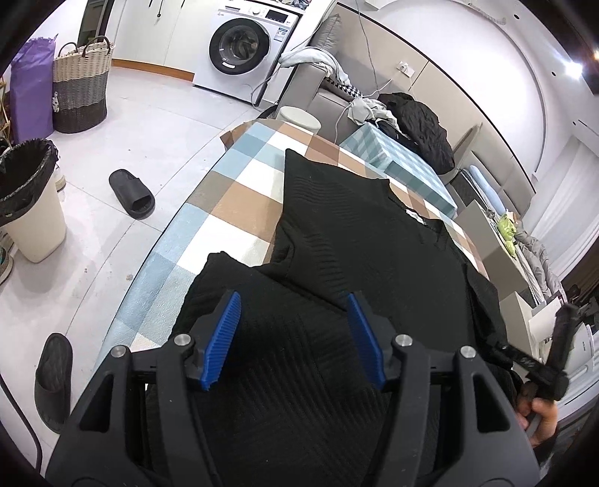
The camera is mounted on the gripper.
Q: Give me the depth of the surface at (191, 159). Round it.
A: 1.1 m
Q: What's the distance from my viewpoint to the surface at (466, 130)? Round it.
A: 2.1 m
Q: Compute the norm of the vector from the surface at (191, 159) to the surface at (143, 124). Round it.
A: 0.5 m
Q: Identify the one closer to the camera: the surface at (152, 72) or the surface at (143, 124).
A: the surface at (143, 124)
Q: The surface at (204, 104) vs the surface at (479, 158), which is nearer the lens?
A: the surface at (204, 104)
